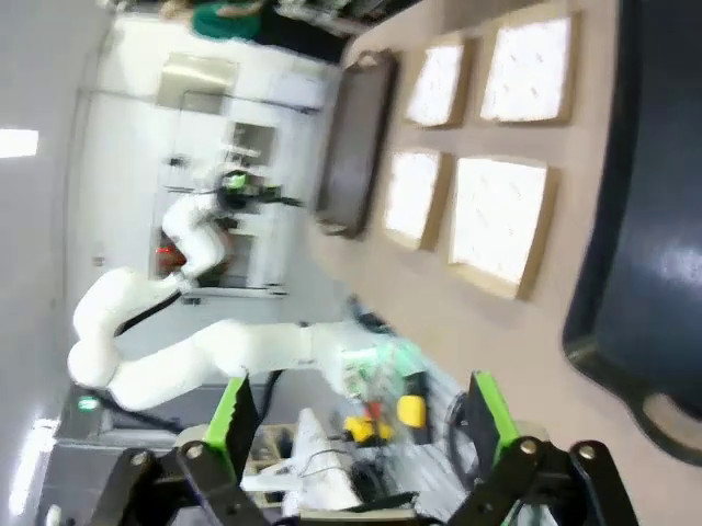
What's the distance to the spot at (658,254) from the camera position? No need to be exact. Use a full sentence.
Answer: The distance from the camera to the spot at (658,254) is 10 inches.
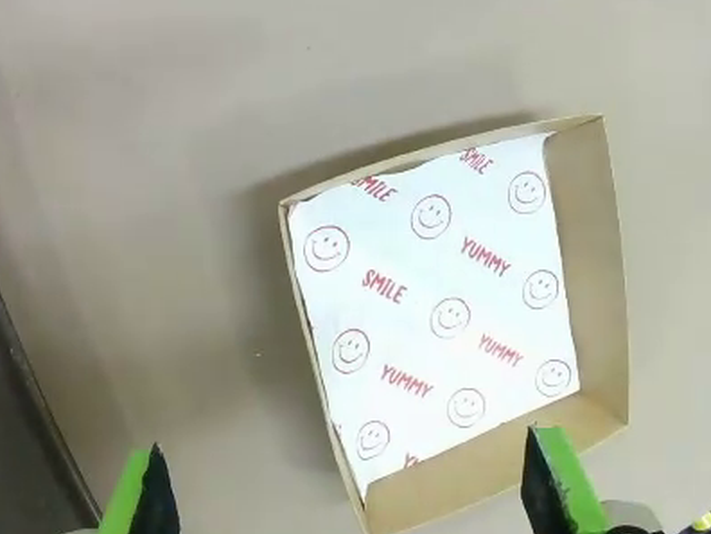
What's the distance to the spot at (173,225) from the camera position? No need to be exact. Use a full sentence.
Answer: The distance from the camera to the spot at (173,225) is 9 inches.
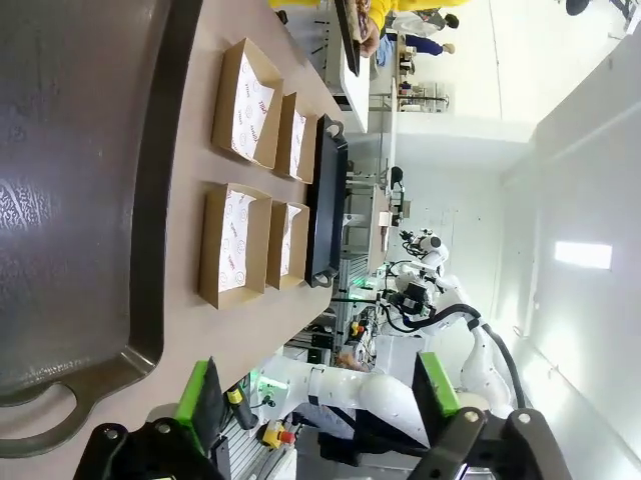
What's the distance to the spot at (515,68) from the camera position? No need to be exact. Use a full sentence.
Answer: The distance from the camera to the spot at (515,68) is 142 inches.
